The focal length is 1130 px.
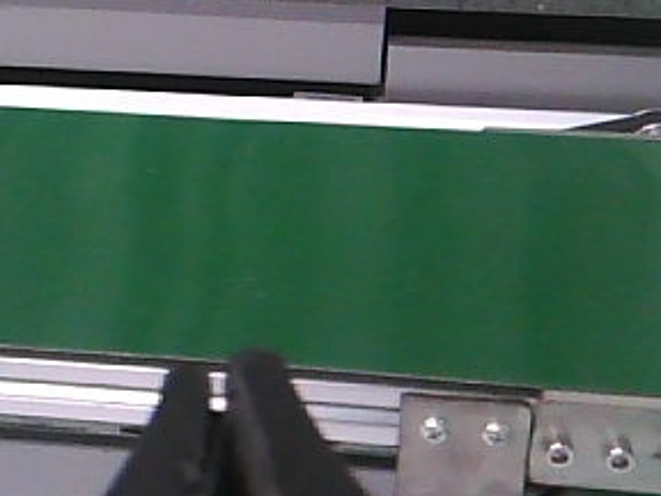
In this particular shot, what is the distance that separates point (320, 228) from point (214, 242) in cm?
3.5

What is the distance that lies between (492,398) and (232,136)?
16.0 centimetres

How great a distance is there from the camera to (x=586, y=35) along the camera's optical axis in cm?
61.5

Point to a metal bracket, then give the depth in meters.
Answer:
(634, 451), 0.308 meters

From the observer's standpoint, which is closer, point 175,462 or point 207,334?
point 175,462

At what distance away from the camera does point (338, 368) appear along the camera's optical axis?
1.022ft

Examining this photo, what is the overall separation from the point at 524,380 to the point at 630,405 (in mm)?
26

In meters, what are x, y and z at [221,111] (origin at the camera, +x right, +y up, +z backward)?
(-0.059, 0.074, -0.607)

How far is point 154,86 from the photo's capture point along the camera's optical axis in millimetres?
632

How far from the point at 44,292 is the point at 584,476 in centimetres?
15.8

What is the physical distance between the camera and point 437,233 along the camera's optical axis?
374 mm

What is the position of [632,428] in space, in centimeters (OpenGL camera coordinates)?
(7.6, -4.5, -30.7)

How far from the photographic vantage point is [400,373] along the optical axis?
1.020 feet

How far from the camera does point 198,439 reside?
9.5cm

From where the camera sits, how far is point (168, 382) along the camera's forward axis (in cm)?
10.5

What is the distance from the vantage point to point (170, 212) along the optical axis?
374mm

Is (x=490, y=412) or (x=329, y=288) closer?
(x=490, y=412)

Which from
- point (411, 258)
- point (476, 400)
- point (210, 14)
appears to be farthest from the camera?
point (210, 14)
